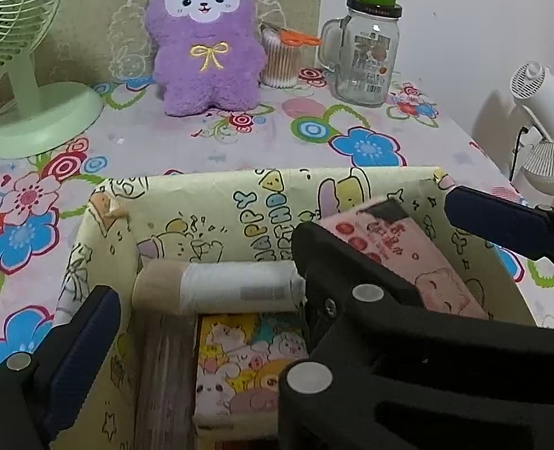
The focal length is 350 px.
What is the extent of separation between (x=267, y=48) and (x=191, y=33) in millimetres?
114

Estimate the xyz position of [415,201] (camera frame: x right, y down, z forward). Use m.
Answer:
(0.082, -0.013, 0.195)

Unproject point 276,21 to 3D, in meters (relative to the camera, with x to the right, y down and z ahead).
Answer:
(0.006, -0.302, 0.461)

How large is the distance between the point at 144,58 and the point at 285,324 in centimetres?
45.8

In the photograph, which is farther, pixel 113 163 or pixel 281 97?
pixel 281 97

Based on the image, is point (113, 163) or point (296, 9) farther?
point (296, 9)

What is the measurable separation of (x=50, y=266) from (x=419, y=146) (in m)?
0.396

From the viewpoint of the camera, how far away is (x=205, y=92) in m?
0.371

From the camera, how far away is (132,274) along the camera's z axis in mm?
178

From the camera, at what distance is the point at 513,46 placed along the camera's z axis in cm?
57.3

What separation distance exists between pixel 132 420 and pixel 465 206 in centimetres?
18.2

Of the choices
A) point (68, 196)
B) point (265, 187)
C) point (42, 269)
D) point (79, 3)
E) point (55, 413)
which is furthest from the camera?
point (79, 3)

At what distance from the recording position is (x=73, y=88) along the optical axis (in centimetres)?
38.9

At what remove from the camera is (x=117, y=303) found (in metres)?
0.104

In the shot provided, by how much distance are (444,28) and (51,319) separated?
2.329 feet

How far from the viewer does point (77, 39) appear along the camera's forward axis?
0.394 m

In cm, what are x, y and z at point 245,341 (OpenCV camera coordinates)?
(-1.3, 5.1, 14.5)

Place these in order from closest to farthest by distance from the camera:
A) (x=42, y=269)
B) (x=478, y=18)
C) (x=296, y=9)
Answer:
1. (x=42, y=269)
2. (x=296, y=9)
3. (x=478, y=18)

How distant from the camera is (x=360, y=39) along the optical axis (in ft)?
1.243

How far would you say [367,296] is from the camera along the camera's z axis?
7.1cm

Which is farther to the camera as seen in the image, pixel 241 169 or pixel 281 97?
pixel 281 97

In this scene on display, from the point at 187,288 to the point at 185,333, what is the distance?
31 mm

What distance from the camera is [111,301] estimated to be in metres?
0.100
